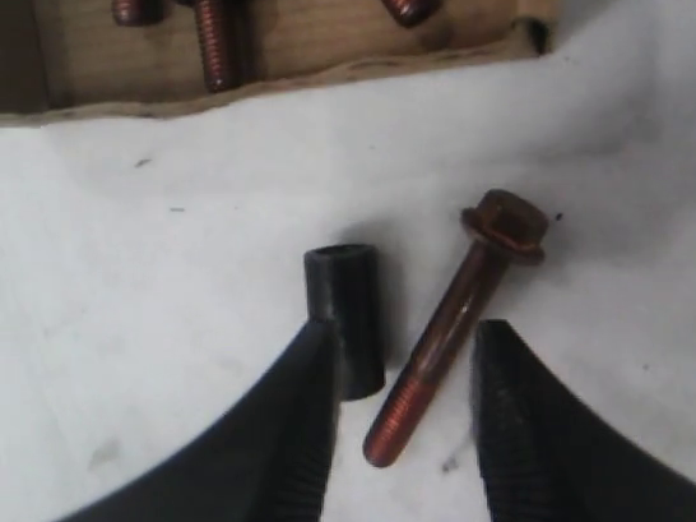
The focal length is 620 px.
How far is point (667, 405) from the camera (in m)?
0.140
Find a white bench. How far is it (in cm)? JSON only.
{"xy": [663, 337], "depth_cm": 13.9}
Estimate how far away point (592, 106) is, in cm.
14.0
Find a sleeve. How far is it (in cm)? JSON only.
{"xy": [347, 315], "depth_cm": 14.8}
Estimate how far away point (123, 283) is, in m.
0.184
